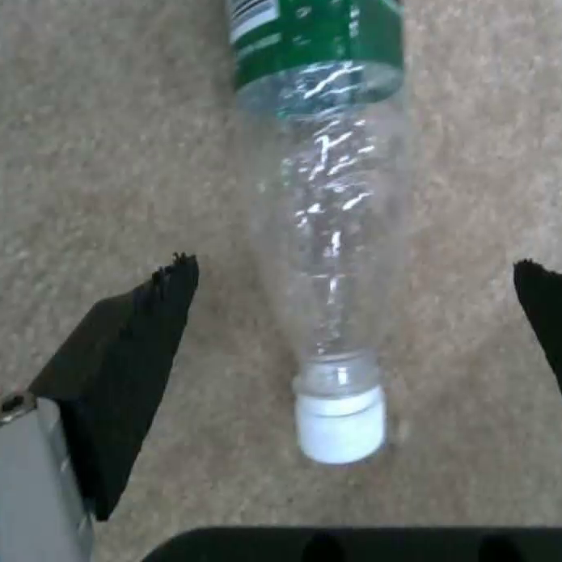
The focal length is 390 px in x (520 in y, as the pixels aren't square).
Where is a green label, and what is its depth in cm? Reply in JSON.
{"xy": [287, 23], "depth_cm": 10.9}
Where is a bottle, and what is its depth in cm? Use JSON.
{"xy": [317, 43], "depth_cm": 11.0}
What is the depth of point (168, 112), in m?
0.140
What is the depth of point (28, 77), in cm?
12.1
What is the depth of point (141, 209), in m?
0.135
